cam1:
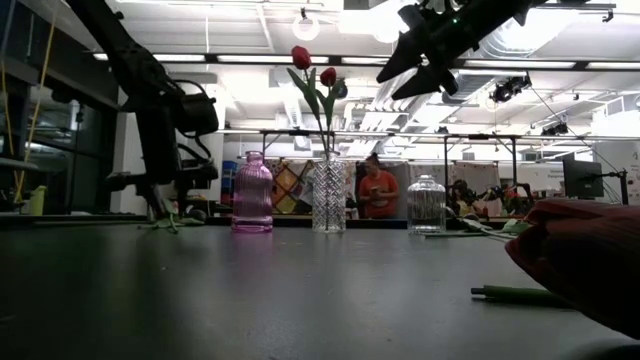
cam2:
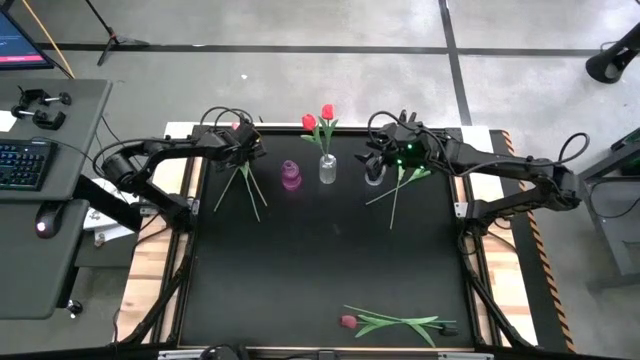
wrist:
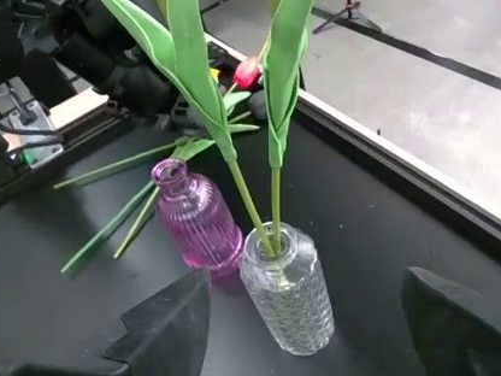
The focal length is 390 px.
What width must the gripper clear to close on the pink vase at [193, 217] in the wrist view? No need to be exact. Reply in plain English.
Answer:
From the image, the width of the pink vase at [193, 217] in the wrist view is estimated at 6 cm.
